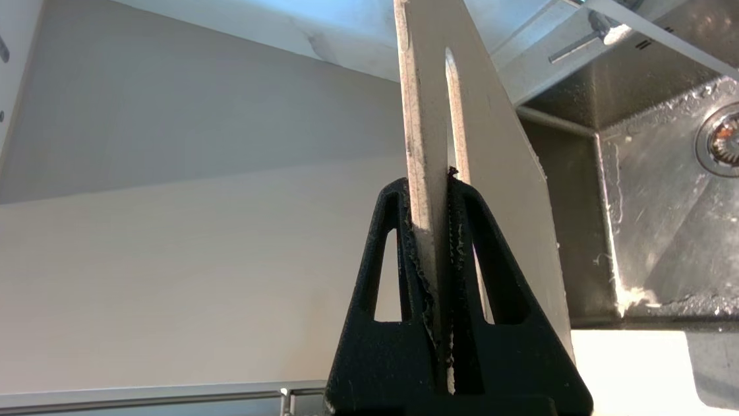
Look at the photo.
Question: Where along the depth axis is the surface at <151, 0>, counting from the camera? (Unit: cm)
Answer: The camera is 67.8 cm from the surface at <151, 0>.

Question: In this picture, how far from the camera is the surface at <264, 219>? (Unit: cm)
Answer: About 71.2 cm from the camera.

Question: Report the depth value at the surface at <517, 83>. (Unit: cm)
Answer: 75.9 cm or so.

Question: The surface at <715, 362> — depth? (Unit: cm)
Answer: About 41.8 cm from the camera.

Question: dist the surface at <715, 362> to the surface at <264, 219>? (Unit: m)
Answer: I'd say 0.619 m.

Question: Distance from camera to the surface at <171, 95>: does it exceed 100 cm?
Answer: no

